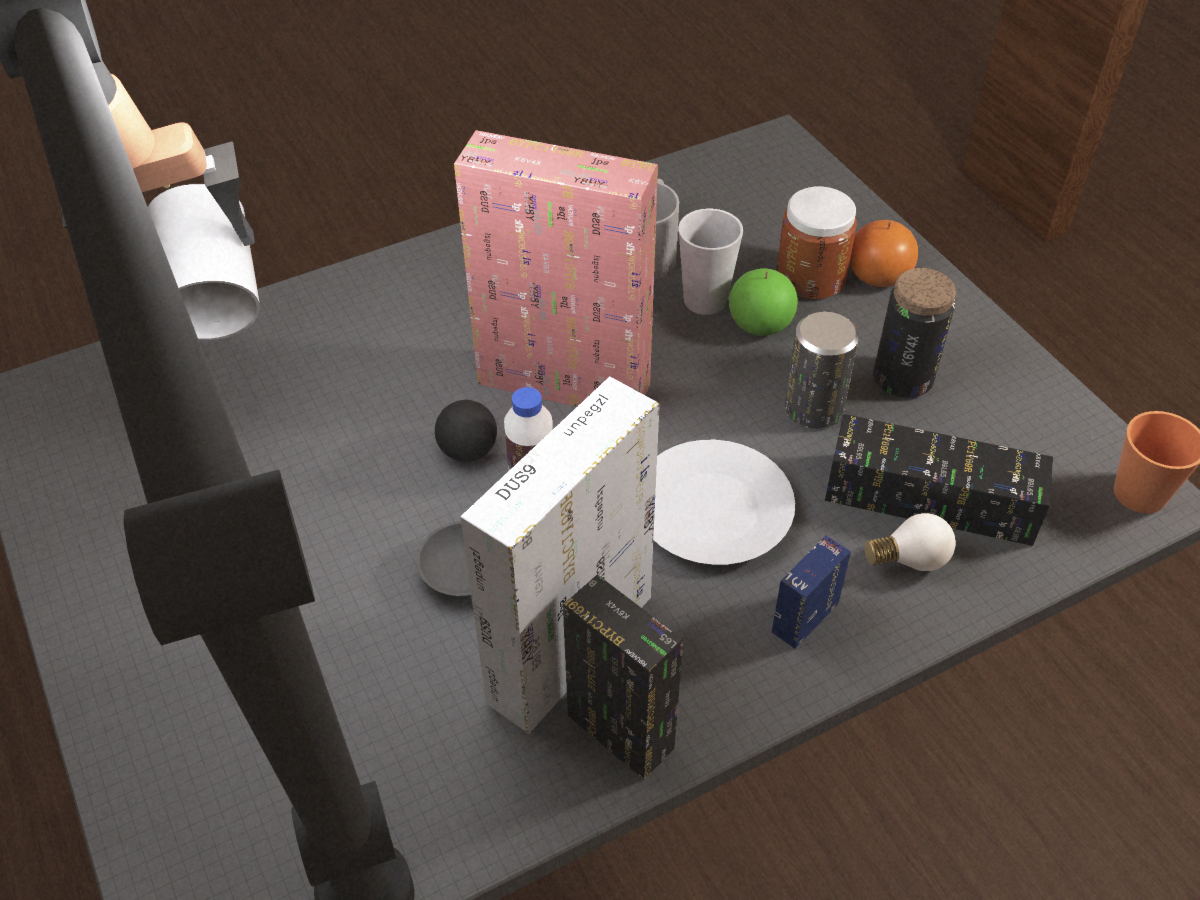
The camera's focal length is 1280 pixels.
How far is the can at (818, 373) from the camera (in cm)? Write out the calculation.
Real size ≈ 13.0 cm
Opposite edges: (808, 427), (831, 312)
Apparent size = √((831 - 808)² + (427 - 312)²) = 117 px
Depth = focal length × real size / apparent size = 1280 × 13.0 / 117 = 142.2 cm
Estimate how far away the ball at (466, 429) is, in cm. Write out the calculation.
Real size ≈ 6.4 cm
Opposite edges: (466, 400), (466, 461)
Apparent size = 461 - 400 = 61 px
Depth = focal length × real size / apparent size = 1280 × 6.4 / 61 = 134.3 cm
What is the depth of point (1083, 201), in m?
3.085
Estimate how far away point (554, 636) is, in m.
1.106
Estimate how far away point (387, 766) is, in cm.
114.7
